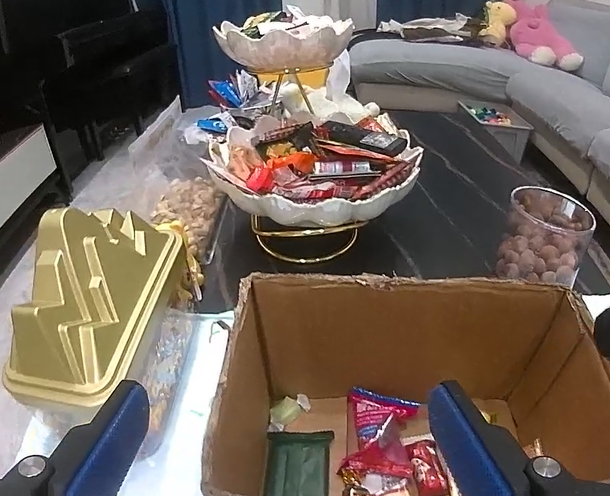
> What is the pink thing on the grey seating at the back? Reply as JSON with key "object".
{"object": "plush toy"}
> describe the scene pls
A gripper is over an open cardboard box with a few wrapped snacks in it, with a tiered stand of treats, a gold-lidded tub and a clear cup of round brown items around it, and a grey sofa behind.
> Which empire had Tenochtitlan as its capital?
the Aztec Empire
> The green packet at x=298, y=467 — depth?
Looks like 11 inches.
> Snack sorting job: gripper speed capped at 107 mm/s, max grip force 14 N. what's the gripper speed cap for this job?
The gripper speed is capped at 107 mm/s.
> Which lies at a shorter distance from the camera: the gold lidded container at x=92, y=303 or the two-tier white bowl stand at x=315, y=211?
The gold lidded container sits closer.
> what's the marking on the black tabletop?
thin pale marble-like veins
